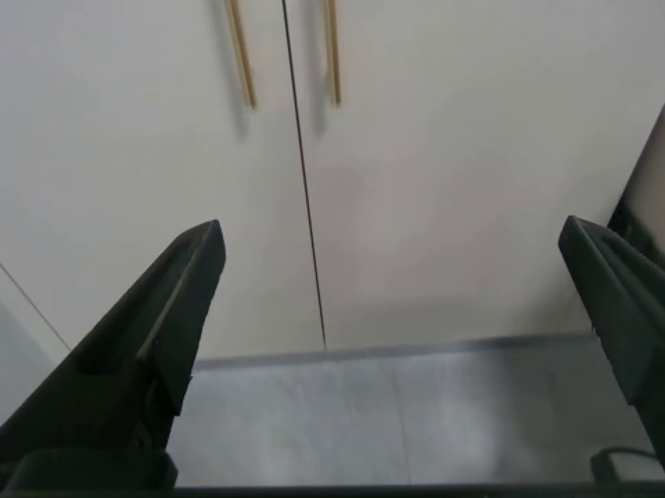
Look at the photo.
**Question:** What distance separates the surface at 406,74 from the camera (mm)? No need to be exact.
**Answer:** It's roughly 439 millimeters from the lens.

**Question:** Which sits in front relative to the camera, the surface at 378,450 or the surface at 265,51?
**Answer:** The surface at 265,51.

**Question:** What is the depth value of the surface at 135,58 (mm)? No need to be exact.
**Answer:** 418 millimeters, roughly.

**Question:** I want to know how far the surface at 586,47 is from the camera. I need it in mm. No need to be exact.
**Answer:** 430 millimeters or so.

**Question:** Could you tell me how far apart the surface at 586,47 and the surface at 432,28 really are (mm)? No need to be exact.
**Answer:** The distance is about 159 millimeters.

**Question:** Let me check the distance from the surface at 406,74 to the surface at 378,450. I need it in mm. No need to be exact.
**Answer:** Looks like 576 millimeters.

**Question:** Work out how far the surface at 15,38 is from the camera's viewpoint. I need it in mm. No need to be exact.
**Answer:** Approximately 403 millimeters.

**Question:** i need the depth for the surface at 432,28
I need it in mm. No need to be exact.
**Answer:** 410 millimeters or so.

